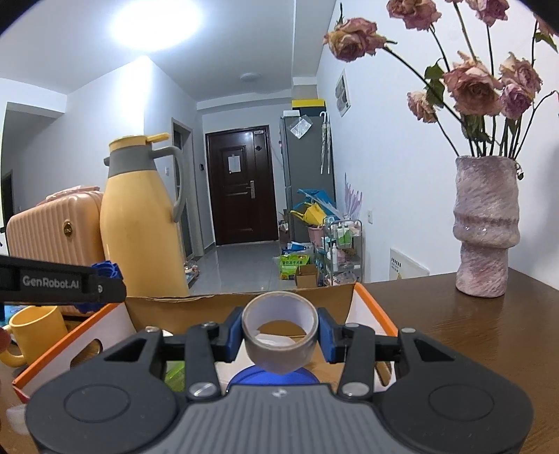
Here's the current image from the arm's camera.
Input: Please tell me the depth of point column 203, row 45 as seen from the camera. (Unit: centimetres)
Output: That's 218.2 cm.
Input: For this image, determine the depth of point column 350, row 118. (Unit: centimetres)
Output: I'd estimate 183.2 cm.
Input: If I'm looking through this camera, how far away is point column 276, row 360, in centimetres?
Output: The camera is 11.5 cm from point column 276, row 360.
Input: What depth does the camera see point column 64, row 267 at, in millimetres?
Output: I'd estimate 91 mm.
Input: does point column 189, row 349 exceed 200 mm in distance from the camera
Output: no
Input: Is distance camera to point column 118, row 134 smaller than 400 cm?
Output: yes
